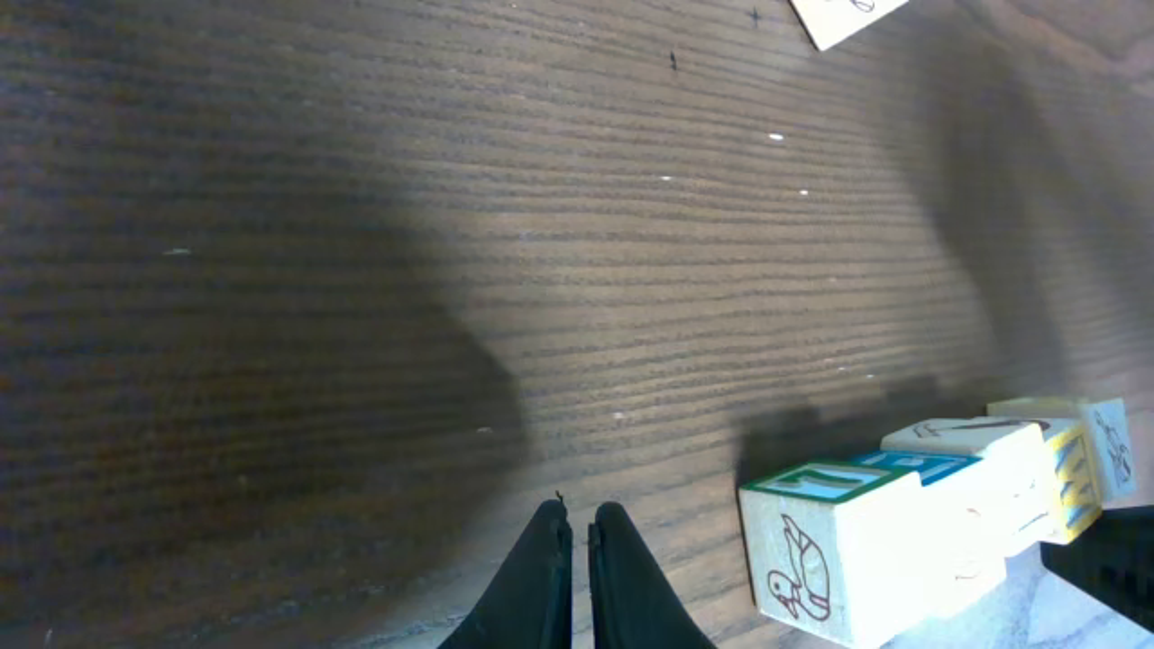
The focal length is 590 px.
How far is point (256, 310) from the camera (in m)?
0.10
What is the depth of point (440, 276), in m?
0.11
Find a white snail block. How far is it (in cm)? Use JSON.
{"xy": [1012, 494], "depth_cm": 14.7}
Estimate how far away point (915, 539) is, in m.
0.13
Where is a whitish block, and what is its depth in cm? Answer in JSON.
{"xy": [839, 516], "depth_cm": 11.9}
